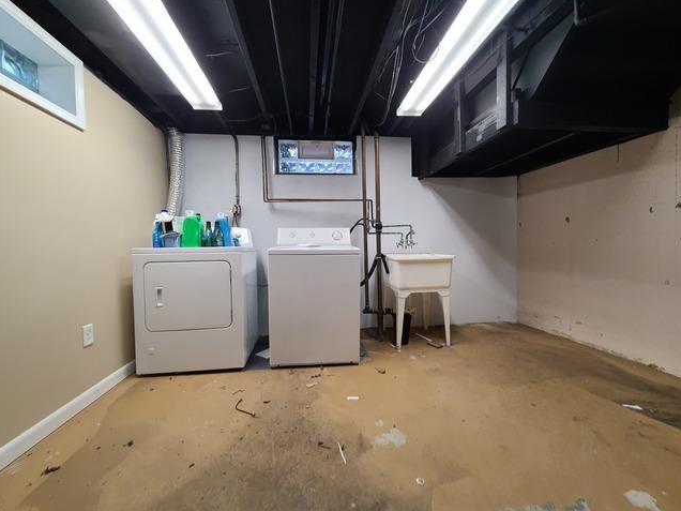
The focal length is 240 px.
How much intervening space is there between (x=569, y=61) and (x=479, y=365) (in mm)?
1908

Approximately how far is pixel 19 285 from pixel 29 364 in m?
0.36

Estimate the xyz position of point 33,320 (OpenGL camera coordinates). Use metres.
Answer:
(-1.42, -0.30, -1.13)

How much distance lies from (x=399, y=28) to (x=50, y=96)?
6.29ft

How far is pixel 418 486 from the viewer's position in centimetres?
88

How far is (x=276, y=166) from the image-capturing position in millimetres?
2486

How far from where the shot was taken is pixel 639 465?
944 mm

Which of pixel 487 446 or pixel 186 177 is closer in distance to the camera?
pixel 487 446

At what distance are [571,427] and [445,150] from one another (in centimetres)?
203

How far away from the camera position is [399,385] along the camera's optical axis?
5.11 feet

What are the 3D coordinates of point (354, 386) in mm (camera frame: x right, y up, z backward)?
(91, -832, -1557)

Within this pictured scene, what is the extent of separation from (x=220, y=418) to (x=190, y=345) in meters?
0.66

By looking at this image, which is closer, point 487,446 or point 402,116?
point 487,446

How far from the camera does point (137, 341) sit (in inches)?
65.7

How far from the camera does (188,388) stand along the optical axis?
1.55 metres

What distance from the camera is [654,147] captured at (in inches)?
65.3

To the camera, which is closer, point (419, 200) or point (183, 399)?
point (183, 399)

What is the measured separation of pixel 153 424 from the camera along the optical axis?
48.1 inches

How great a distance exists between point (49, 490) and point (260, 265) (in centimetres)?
179

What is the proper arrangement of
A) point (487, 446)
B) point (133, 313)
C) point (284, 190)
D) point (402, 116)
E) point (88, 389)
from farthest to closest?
point (284, 190) > point (402, 116) > point (133, 313) > point (88, 389) > point (487, 446)

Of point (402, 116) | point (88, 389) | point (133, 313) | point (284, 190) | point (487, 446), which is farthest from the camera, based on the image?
point (284, 190)

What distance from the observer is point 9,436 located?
3.31 ft

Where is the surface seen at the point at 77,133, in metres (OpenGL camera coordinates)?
(-1.48, 0.69, -1.37)
